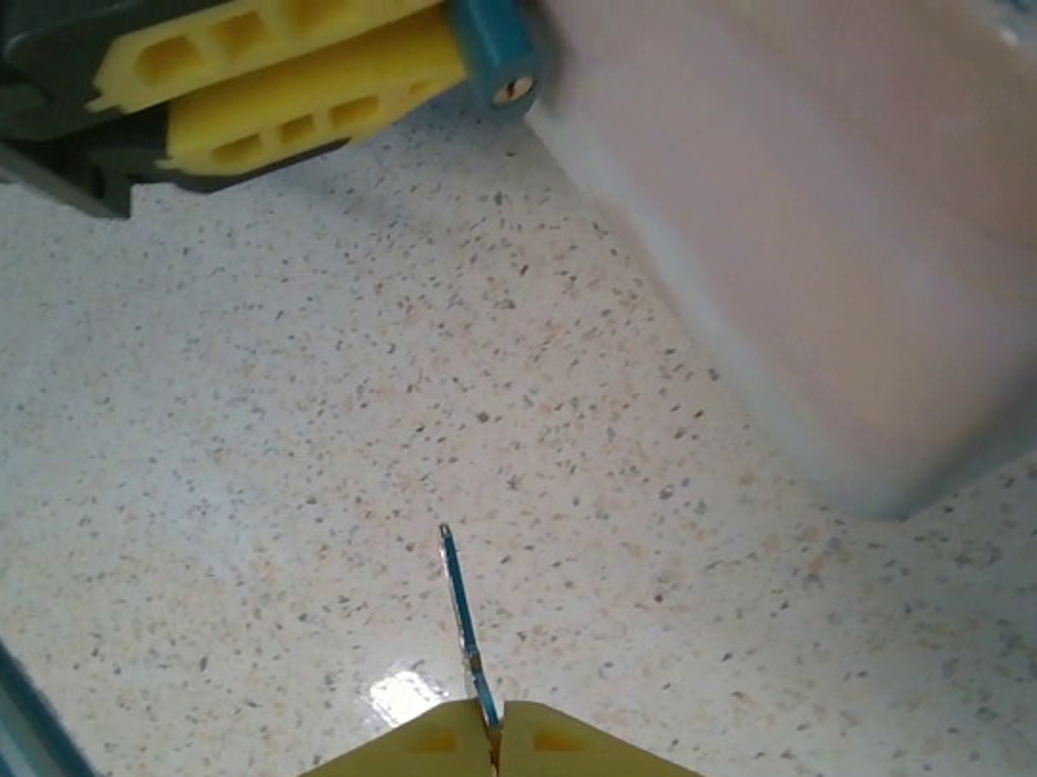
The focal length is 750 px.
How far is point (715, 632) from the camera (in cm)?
18.5
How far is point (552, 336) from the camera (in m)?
0.225
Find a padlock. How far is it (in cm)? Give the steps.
Location: (493, 52)
Edges: (466, 59), (532, 40)
Size in pixels = sqrt((532 - 466)^2 + (59 - 40)^2) = 69 px
True size ≈ 1.1 cm
Distance = focal length * true size / size in pixels = 750 * 1.1 / 69 = 12.0 cm
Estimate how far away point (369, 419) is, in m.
0.253
